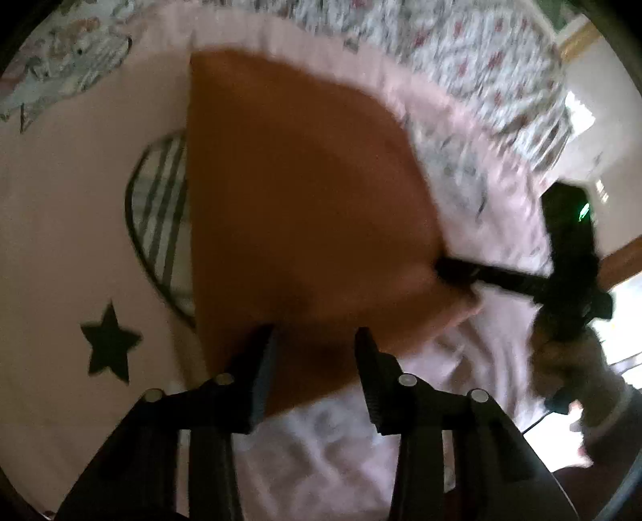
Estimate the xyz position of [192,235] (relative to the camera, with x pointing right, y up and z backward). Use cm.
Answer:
(-6.9, 1.9, -12.6)

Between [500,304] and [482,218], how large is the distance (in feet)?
0.456

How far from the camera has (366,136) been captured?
19.6cm

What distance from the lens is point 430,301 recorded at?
17.3 cm

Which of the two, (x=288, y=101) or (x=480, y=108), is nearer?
(x=288, y=101)

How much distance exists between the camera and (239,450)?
4.31 inches

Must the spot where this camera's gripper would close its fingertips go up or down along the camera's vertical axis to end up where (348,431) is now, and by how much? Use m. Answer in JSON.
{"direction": "down", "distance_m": 0.074}

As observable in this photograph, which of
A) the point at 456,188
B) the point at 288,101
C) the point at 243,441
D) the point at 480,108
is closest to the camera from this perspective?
the point at 243,441

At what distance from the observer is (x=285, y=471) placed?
114 millimetres

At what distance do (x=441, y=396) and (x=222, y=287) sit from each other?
112 mm

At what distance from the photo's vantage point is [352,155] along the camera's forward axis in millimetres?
178

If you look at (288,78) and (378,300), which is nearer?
(378,300)

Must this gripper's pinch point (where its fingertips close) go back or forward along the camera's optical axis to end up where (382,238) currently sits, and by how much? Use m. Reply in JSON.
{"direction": "forward", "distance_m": 0.037}

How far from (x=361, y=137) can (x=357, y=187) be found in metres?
0.061

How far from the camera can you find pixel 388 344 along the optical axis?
5.83 inches

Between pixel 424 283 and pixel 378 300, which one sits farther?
pixel 424 283

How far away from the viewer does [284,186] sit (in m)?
0.147

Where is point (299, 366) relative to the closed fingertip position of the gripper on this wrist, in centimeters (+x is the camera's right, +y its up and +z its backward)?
(-0.9, -1.8, 0.3)

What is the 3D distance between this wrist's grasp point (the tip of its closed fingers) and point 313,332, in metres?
0.004

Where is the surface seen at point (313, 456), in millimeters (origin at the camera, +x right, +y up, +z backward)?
(-2, -119, -124)

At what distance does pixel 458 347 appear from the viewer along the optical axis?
208mm

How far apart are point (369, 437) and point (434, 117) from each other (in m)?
0.484

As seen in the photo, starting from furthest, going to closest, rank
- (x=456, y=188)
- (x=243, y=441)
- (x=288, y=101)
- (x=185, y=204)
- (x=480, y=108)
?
1. (x=480, y=108)
2. (x=456, y=188)
3. (x=288, y=101)
4. (x=185, y=204)
5. (x=243, y=441)

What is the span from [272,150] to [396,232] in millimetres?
106

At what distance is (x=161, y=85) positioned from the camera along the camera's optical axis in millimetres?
158

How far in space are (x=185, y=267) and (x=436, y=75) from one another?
0.591m

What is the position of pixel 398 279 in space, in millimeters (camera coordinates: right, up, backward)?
(57, -7, -165)
